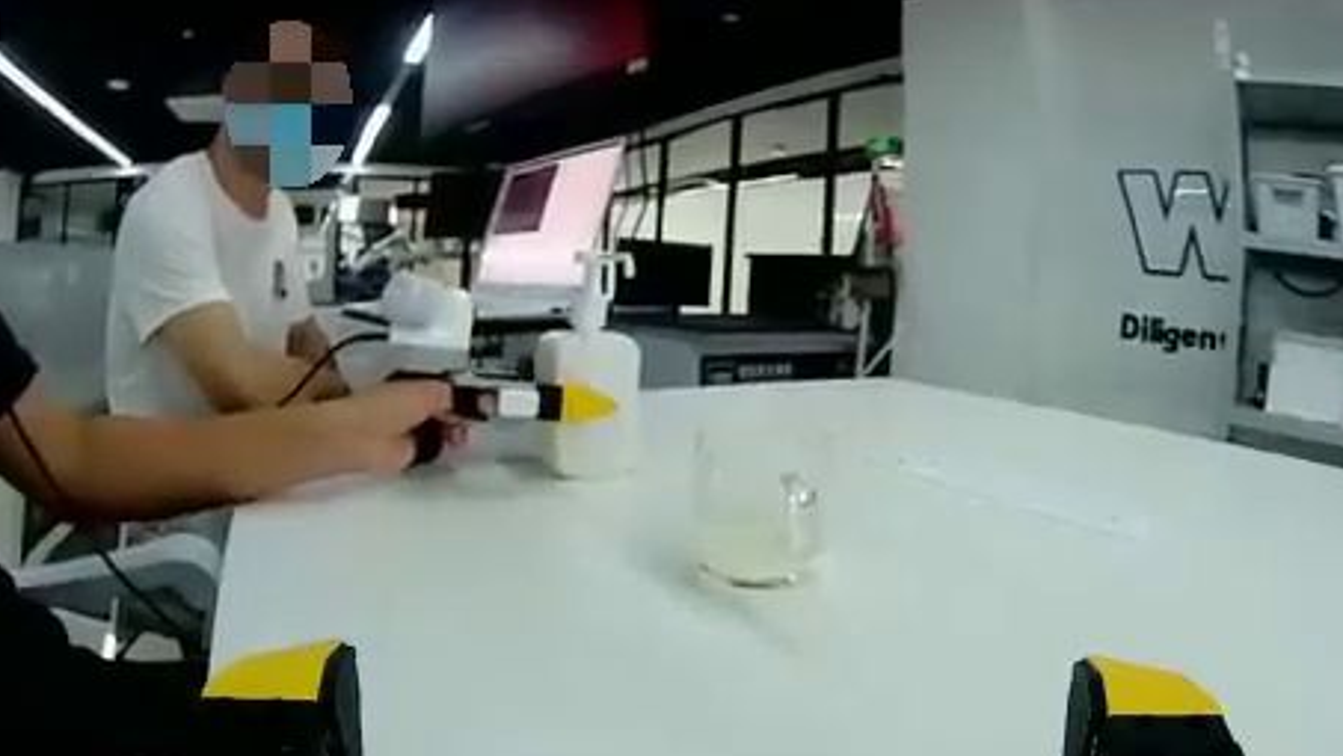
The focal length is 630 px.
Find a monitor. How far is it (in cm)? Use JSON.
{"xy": [552, 203], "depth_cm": 88.9}
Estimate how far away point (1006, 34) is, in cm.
235.7
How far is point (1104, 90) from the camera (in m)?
2.089
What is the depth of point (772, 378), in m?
2.703
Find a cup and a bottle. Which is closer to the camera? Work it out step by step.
Cup: pixel (763, 475), depth ≈ 32.4 cm
Bottle: pixel (597, 357), depth ≈ 53.0 cm
Compare the depths: 32.4 < 53.0
Closer: cup
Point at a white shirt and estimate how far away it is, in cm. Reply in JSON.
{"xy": [191, 247], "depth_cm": 57.8}
